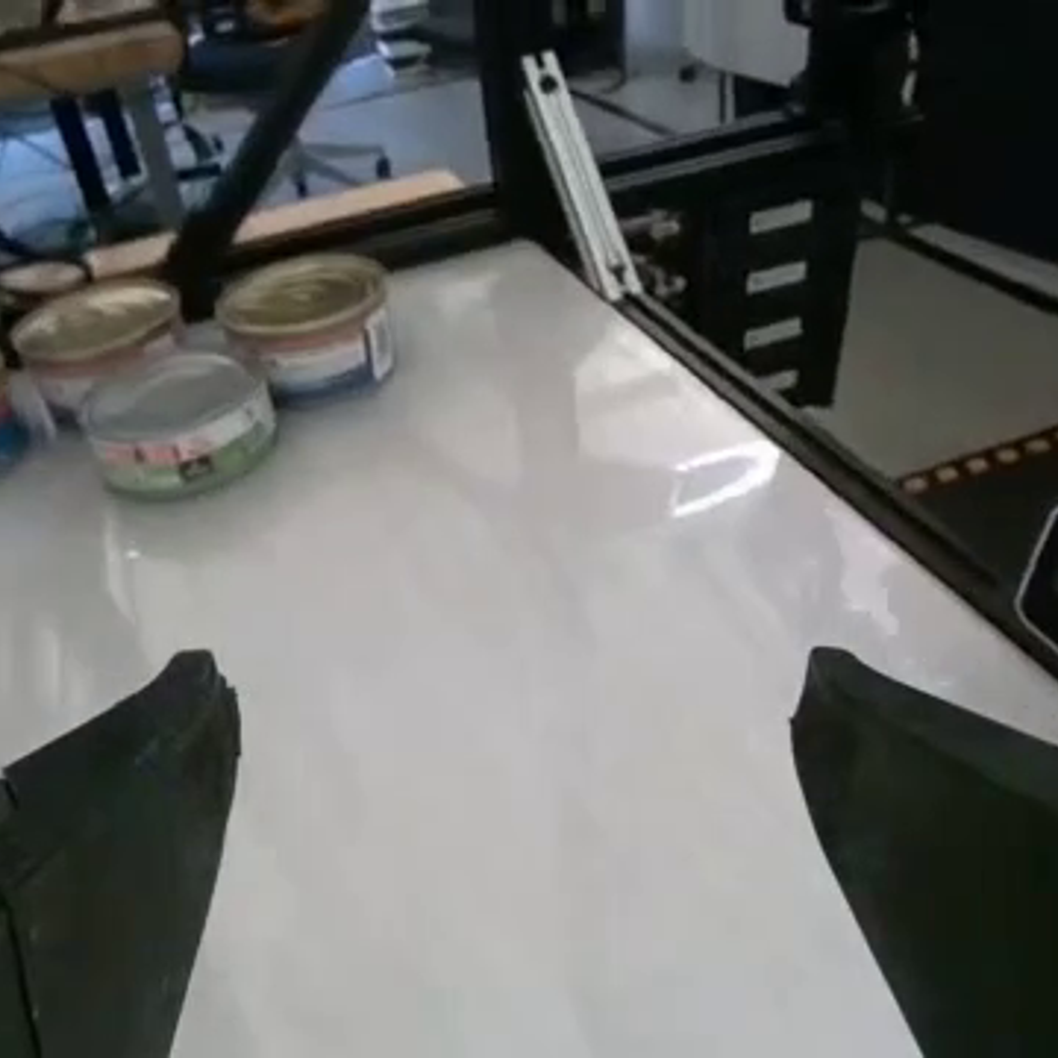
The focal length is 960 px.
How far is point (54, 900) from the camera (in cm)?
6.5
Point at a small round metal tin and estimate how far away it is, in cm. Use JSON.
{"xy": [177, 415], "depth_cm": 41.1}
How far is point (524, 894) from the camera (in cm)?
24.5
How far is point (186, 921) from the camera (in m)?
0.089
